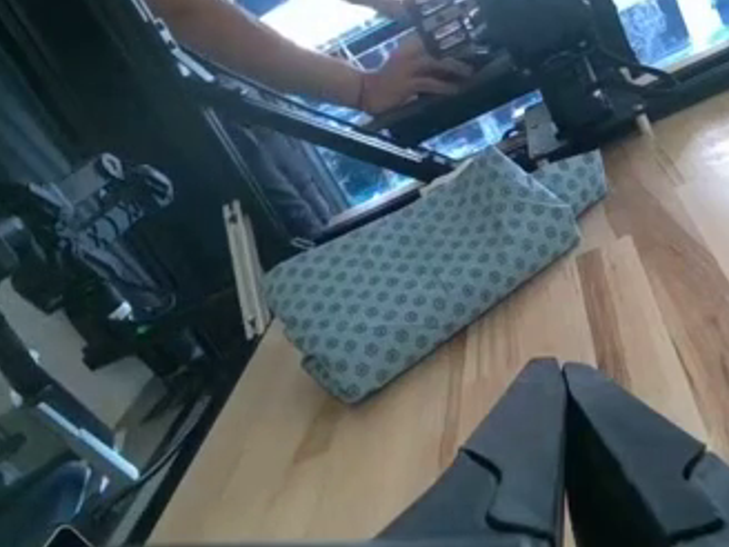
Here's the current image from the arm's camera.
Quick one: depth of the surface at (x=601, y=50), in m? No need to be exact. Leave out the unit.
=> 0.69
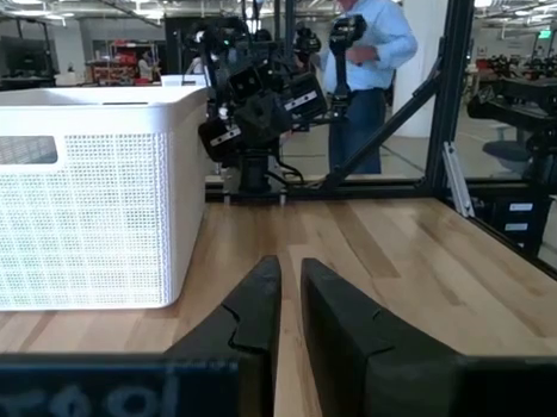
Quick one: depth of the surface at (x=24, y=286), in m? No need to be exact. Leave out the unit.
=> 0.39
